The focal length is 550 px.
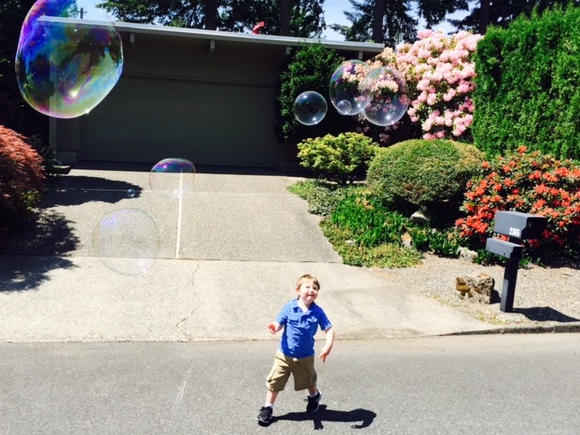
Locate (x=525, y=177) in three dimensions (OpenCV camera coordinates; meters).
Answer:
(4.04, -0.69, 9.49)

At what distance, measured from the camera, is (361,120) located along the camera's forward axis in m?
15.6

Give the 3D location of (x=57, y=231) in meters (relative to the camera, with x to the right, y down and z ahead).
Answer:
(-3.91, 0.24, 9.15)

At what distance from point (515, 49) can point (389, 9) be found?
2238cm

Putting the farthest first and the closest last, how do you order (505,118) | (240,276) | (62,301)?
1. (505,118)
2. (240,276)
3. (62,301)

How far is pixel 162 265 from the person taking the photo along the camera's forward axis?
8.15m

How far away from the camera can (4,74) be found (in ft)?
40.5

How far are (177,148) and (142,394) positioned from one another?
42.8ft

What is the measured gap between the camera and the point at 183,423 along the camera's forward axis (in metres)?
3.93

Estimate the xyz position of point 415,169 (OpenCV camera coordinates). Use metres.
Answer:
(2.36, -0.90, 10.37)

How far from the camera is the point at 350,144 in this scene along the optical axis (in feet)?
41.9

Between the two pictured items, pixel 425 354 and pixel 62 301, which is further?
pixel 62 301

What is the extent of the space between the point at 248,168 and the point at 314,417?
1308cm

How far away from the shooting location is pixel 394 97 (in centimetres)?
1045

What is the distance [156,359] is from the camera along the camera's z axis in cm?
516

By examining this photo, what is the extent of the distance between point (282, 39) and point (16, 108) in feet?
25.2

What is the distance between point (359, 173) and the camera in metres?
14.2

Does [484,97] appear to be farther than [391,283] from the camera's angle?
Yes

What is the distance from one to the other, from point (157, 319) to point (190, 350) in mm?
926

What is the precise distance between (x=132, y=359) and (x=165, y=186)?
15.4 ft

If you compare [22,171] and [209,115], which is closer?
[22,171]

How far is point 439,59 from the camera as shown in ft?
46.6

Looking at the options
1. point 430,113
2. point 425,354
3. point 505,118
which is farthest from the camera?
point 430,113
